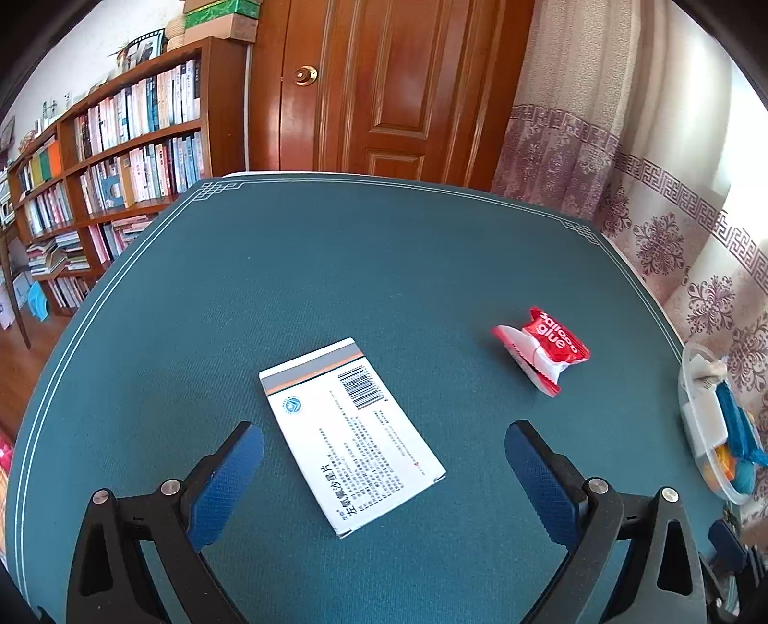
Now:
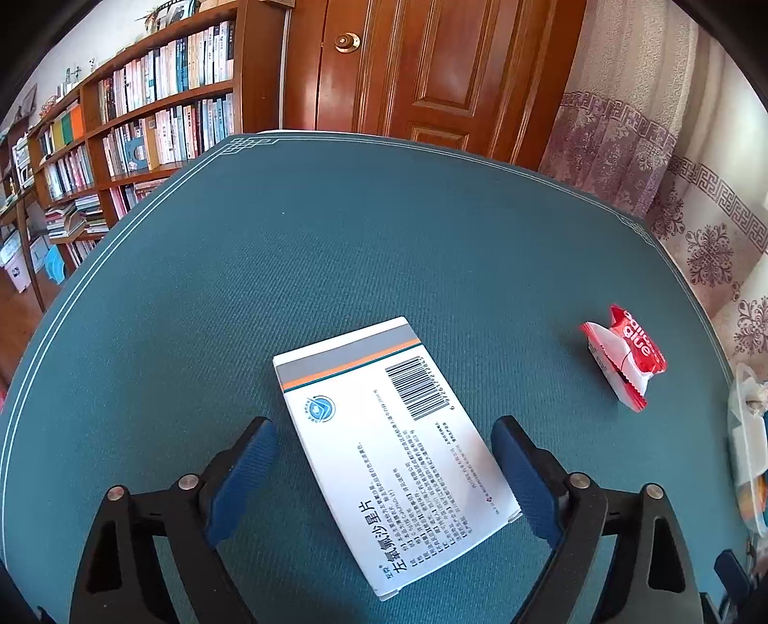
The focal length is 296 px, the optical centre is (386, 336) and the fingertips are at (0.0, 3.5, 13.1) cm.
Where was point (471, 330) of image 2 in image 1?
[404, 341]
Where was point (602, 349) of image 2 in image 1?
[514, 346]
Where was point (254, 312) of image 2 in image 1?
[236, 341]
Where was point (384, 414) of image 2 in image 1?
[337, 406]
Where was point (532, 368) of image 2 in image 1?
[452, 367]
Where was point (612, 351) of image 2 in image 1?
[523, 348]
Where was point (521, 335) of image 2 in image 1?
[444, 342]
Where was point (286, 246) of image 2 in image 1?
[256, 285]
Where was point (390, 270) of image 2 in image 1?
[339, 297]
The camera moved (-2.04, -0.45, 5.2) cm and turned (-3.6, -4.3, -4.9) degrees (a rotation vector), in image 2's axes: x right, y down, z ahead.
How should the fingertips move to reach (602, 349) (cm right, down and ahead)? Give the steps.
In image 1: (514, 346)
Lens distortion: too large to triangulate
Estimated depth: about 14.6 cm
Right of the camera: about 13.2 cm
Down from the camera: about 0.8 cm
From the fingertips = (right, down, depth) - fingertips = (13.2, 0.8, 14.6) - (0.0, 3.5, 13.1) = (13.2, -2.7, 1.5) cm
Is that point where the fingertips would close? no
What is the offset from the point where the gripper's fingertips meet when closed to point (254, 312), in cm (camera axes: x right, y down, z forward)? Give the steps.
In image 1: (236, 341)
Lens distortion: too large to triangulate
Estimated depth: about 15.4 cm
Right of the camera: about -7.4 cm
Down from the camera: about -1.4 cm
From the fingertips = (right, down, depth) - fingertips = (-7.4, -1.4, 15.4) - (0.0, 3.5, 13.1) = (-7.4, -4.9, 2.3) cm
Is that point where the fingertips would close? no
